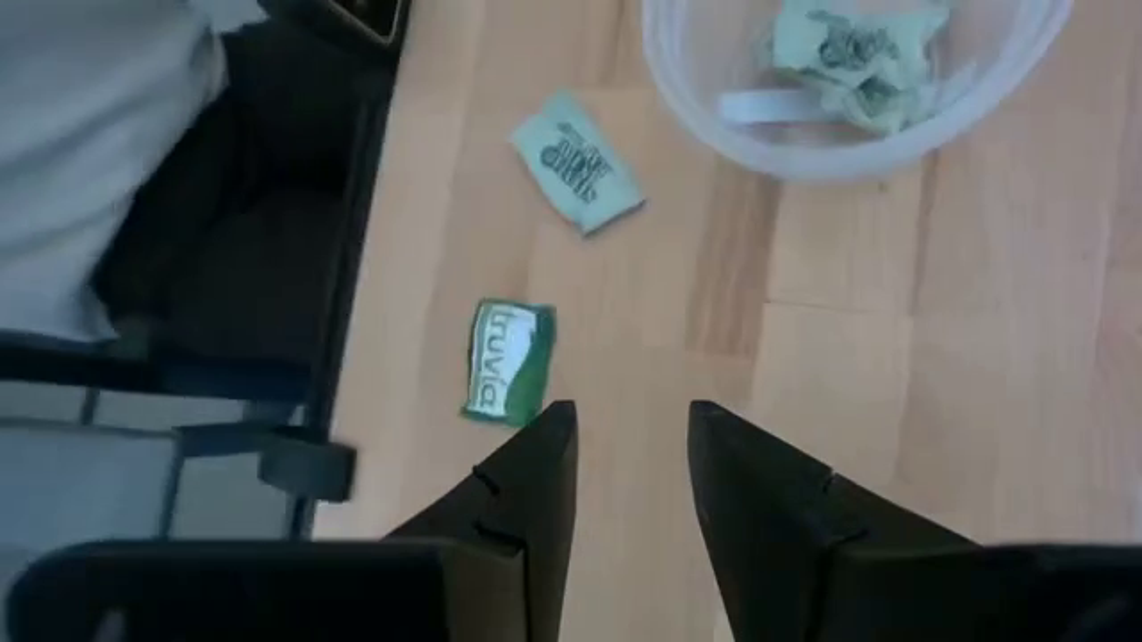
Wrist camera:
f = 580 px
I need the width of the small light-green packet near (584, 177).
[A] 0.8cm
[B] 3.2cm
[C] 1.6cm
B

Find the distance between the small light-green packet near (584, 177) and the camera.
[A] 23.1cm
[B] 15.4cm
A

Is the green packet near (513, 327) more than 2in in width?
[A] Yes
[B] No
B

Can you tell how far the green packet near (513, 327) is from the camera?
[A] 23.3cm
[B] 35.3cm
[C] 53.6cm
A

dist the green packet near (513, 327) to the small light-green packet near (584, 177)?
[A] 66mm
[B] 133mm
A

